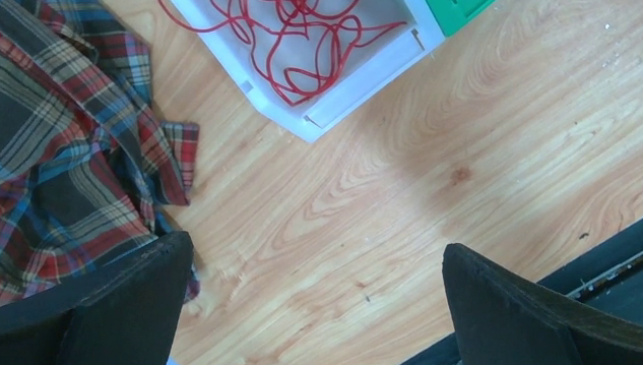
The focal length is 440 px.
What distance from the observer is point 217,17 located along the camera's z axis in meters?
0.281

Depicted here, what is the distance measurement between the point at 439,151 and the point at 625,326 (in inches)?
11.01

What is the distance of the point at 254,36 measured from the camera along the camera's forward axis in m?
0.328

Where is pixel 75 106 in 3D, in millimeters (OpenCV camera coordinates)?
(-193, -60, 341)

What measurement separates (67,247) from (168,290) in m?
0.299

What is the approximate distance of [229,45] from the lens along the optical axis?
0.277 metres

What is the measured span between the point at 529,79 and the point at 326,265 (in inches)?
8.85

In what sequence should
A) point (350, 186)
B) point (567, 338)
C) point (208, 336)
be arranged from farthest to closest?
point (208, 336)
point (350, 186)
point (567, 338)

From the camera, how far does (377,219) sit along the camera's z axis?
1.234 feet

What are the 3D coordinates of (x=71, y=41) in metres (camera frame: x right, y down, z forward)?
(-0.192, -0.108, 0.333)

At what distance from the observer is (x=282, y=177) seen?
378 millimetres

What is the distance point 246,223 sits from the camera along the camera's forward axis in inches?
15.61

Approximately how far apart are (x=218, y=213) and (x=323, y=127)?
0.138 metres

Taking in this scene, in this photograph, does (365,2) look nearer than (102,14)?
Yes

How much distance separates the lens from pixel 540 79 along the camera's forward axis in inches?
12.77

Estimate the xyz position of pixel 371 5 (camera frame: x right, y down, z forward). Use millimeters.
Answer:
(37, -130, 326)

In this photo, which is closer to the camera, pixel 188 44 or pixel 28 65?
pixel 28 65

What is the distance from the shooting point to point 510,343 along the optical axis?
0.094 meters

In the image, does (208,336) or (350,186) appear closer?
(350,186)

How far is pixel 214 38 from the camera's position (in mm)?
273

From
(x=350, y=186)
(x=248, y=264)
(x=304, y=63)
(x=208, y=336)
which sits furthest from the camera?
(x=208, y=336)

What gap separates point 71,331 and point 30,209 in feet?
1.044

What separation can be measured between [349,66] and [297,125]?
7.0 centimetres
